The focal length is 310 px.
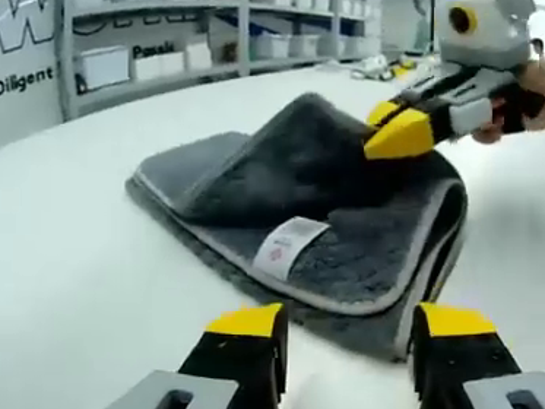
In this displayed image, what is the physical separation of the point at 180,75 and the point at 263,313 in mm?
2574

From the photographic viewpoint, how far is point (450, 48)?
0.209 metres

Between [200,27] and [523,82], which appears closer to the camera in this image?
[523,82]

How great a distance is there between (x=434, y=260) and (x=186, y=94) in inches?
37.04

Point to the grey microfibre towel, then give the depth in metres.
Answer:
(311, 208), 0.227 metres

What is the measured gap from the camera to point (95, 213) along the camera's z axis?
306 millimetres

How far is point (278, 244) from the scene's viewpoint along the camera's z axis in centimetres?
20.7

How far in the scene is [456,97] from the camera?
18.0 centimetres

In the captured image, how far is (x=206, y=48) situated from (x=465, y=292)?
2.842 meters

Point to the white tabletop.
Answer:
[34,244]

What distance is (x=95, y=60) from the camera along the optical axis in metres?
1.777

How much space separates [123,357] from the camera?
158mm

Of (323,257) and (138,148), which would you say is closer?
(323,257)

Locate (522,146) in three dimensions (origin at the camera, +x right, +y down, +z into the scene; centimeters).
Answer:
(44.1, -9.6, 41.5)

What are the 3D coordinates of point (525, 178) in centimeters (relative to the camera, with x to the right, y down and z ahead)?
(32.9, -2.6, 30.8)

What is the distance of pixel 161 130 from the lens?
575 mm

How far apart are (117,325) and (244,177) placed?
0.485 ft

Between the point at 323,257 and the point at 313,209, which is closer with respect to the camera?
the point at 323,257

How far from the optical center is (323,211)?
22.4cm

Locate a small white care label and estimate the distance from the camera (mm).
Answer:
(288,244), 203 mm
